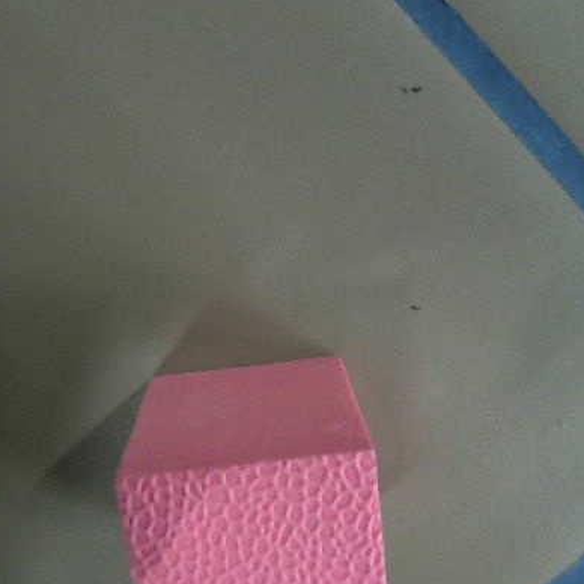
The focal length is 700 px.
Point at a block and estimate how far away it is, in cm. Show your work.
Location: (247, 489)
Opposite edges: (123, 526), (378, 499)
Size in the image = √((378 − 123)² + (526 − 499)²) = 256 px
Actual size ≈ 5.9 cm
Depth = focal length × actual size / size in the image = 700 × 5.9 / 256 = 16.1 cm
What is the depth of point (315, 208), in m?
0.20
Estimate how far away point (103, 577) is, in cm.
23.6
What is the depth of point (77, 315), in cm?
21.4
